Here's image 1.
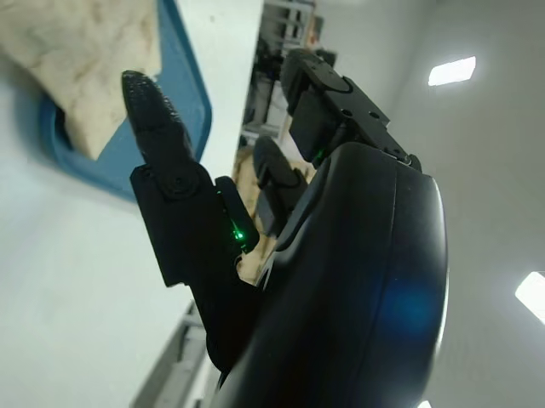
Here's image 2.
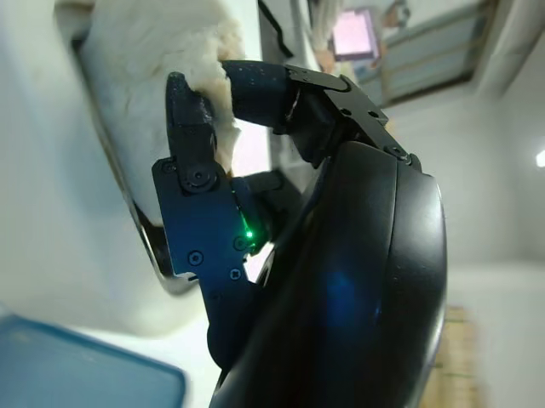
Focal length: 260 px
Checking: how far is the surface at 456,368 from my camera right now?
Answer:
About 254.7 cm from the camera.
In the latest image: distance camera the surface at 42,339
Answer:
21.6 cm from the camera.
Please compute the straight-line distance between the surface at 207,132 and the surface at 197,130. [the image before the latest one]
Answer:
1.7 cm or so.
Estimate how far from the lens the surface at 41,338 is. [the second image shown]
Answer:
Depth: 21.6 cm.
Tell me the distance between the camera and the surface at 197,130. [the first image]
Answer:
Close to 37.3 cm.
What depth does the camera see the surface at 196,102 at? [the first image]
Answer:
Estimated at 34.8 cm.
